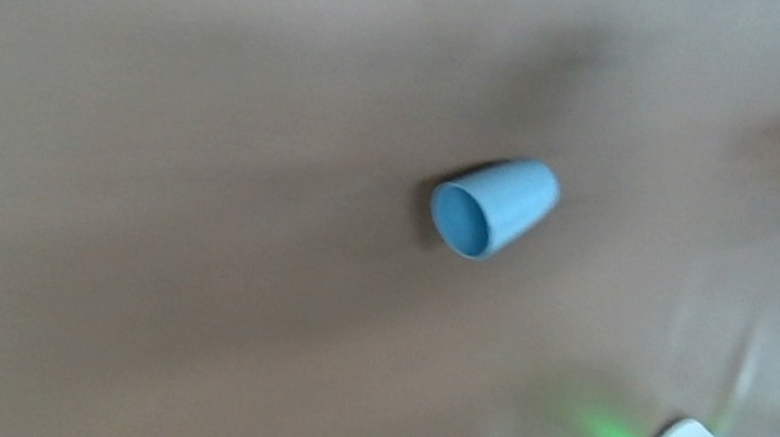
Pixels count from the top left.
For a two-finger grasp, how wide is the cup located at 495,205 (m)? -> Approximately 0.077 m.
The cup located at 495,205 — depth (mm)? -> It's 585 mm away.
